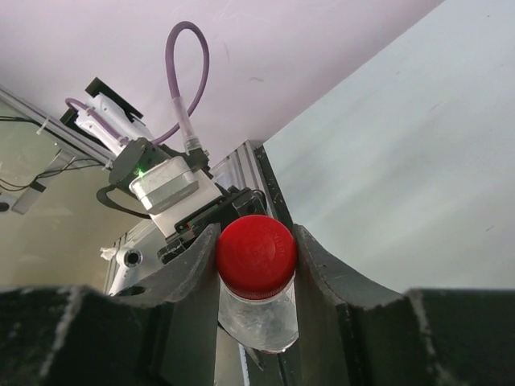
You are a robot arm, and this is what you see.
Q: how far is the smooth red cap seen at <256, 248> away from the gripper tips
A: 1.2in
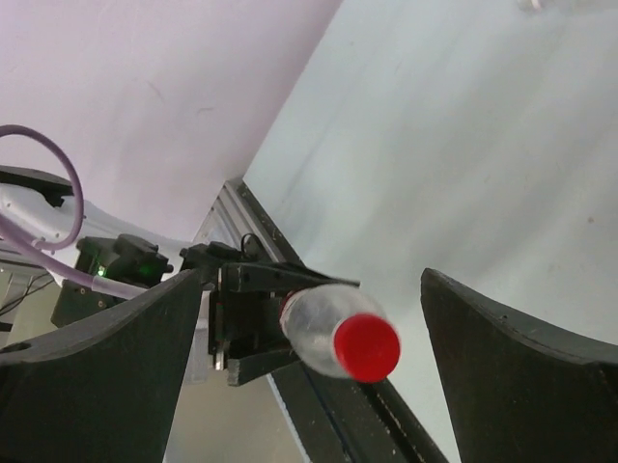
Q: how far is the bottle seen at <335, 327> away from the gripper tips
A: 2.6in
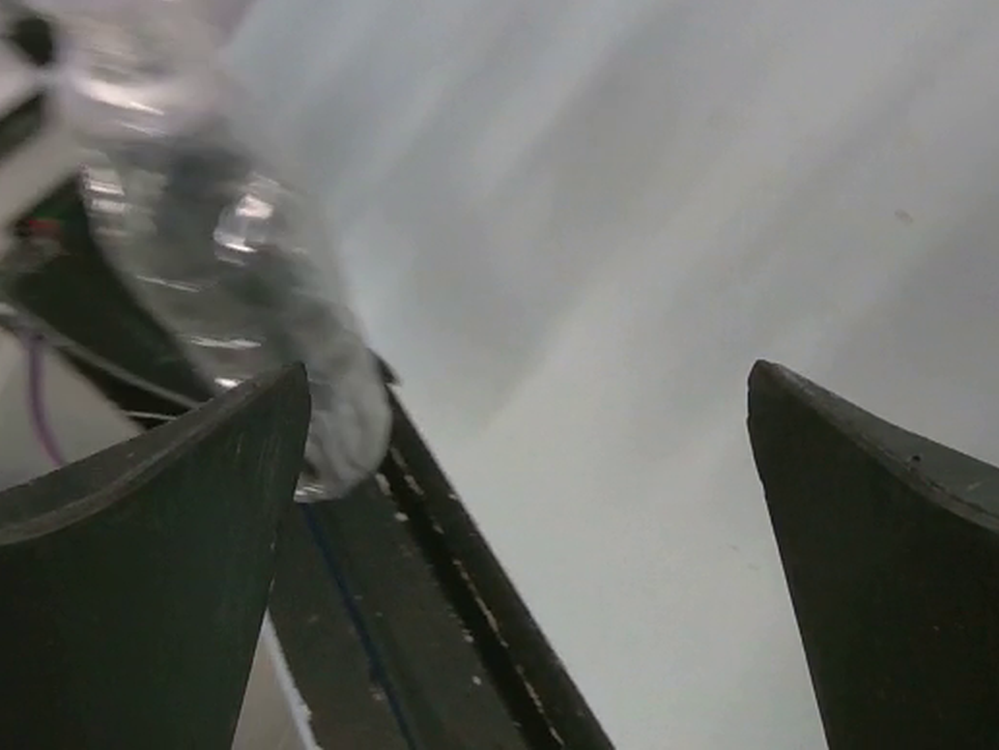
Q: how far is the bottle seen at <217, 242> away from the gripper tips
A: 3.8in
